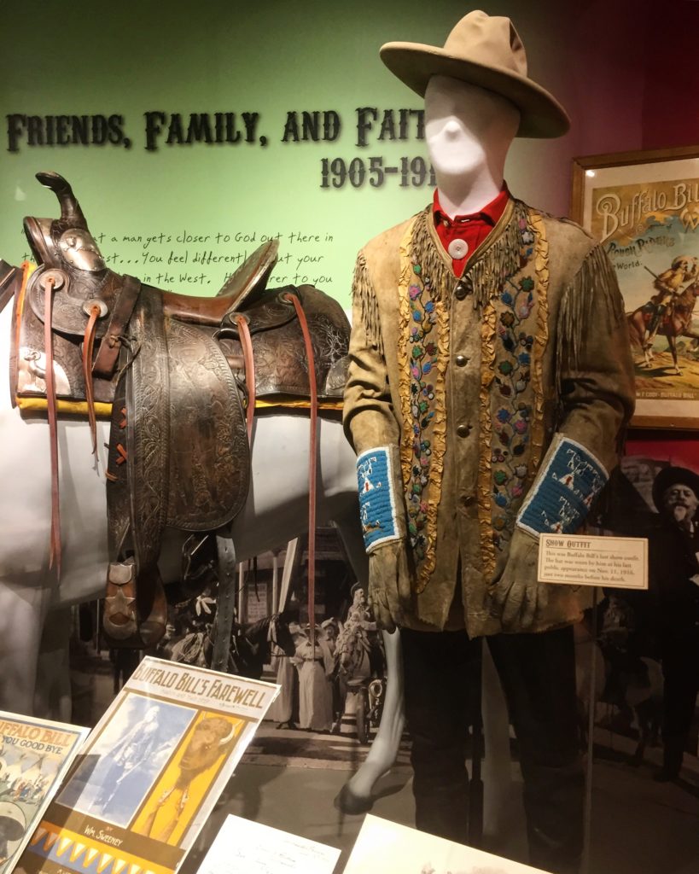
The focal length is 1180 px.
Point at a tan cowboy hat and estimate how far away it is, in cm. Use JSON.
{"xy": [481, 67], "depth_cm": 201.2}
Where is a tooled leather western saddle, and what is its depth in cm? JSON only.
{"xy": [160, 393], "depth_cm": 245.5}
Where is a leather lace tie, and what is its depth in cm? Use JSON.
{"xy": [310, 453], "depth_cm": 254.7}
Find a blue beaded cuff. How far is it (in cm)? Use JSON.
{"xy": [376, 498], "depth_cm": 212.1}
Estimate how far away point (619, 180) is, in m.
2.362
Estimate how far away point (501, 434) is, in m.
2.073
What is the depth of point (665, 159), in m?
2.315
